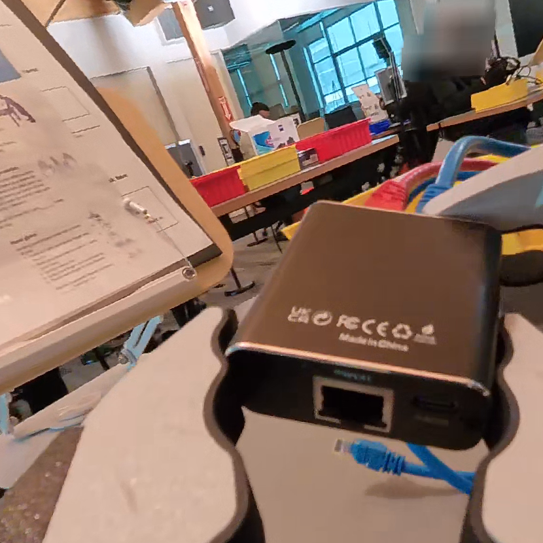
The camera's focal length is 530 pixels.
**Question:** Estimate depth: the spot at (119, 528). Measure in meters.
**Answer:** 0.071 meters or so.

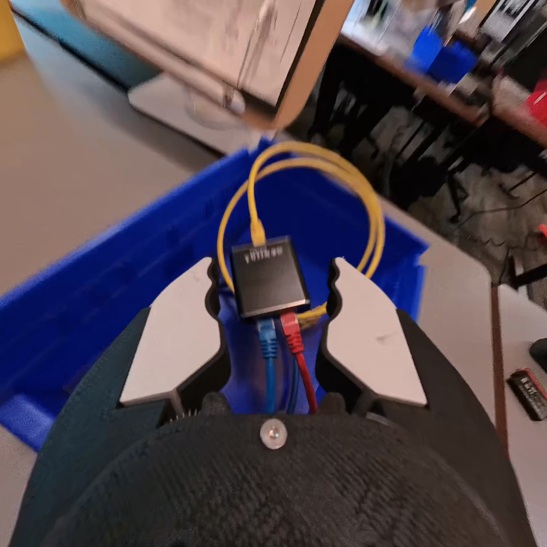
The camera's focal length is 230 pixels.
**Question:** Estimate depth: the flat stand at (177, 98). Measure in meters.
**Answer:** 0.405 meters or so.

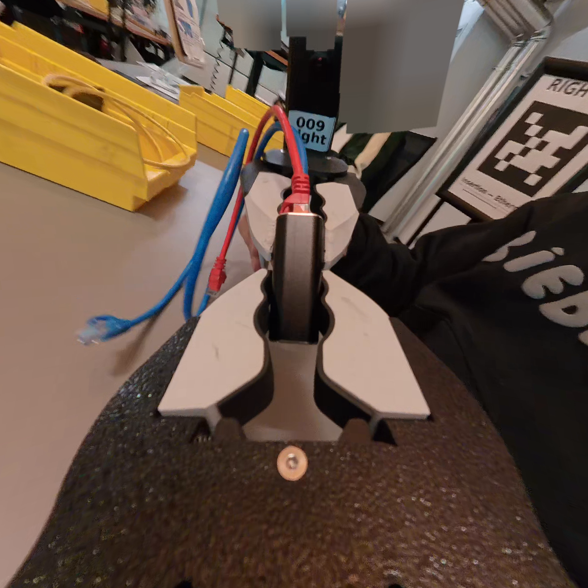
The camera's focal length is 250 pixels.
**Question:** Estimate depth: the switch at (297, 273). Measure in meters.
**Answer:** 0.105 meters or so.

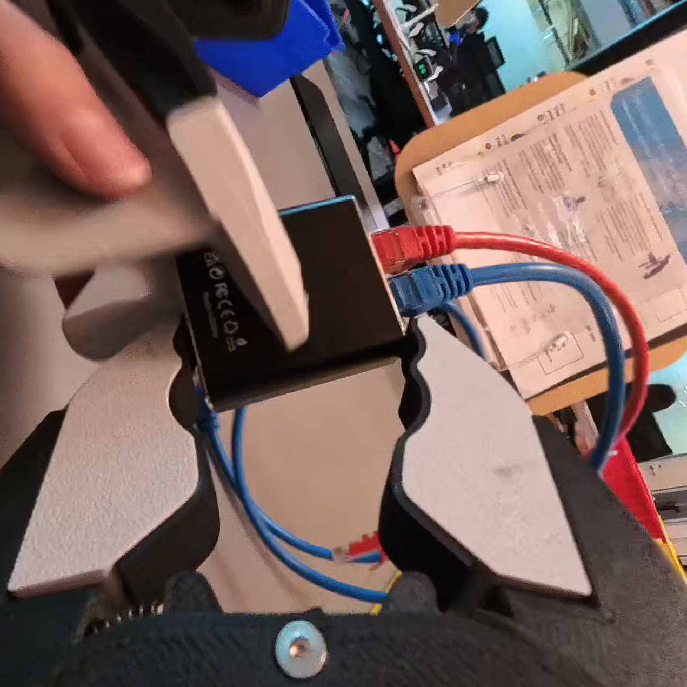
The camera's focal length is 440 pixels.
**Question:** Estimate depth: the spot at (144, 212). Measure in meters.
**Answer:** 0.088 meters or so.

